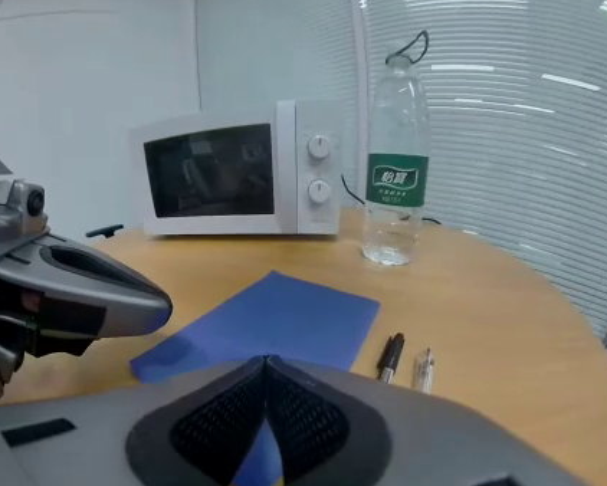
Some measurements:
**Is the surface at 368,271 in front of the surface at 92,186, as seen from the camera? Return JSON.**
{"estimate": true}

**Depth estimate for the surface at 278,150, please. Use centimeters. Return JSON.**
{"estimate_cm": 34.4}

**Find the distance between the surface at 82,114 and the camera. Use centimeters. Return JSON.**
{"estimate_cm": 78.3}

